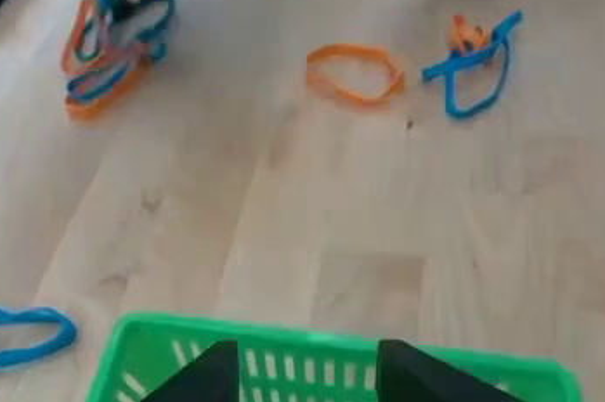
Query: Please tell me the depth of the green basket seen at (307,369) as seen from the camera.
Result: Roughly 0.20m from the viewpoint.
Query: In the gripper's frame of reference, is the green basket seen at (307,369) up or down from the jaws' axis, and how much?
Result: The gripper should go 0.04m down.
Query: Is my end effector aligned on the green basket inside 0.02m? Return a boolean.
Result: false
